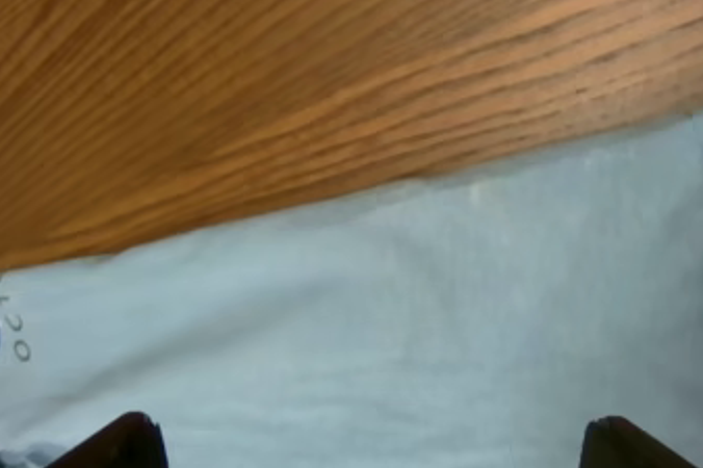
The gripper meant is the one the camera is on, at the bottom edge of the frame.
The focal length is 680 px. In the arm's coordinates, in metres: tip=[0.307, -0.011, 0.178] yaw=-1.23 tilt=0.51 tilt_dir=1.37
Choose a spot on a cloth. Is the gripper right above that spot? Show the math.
Cloth: at (373, 344)
Going straight down, the gripper lands at: (578, 222)
Offset right in the picture ≈ -0.087 m
Offset up in the picture ≈ -0.067 m
Picture right, in the arm's axes = (cos(yaw), sin(yaw)) = (cos(-1.23), sin(-1.23)) = (0.334, -0.942)
Picture up, in the arm's axes = (-sin(yaw), cos(yaw)) = (0.942, 0.334)
Move = offset right × picture right + offset up × picture up = -0.087 × (0.334, -0.942) + (-0.067) × (0.942, 0.334) = (-0.092, 0.060) m
New position = tip + move = (0.307, -0.011) + (-0.092, 0.060) = (0.215, 0.049) m
Length of the move = √((-0.092)² + 0.060²) = 0.110 m
Lined up (within 0.02 m)? 0.110 ≥ 0.02, so no
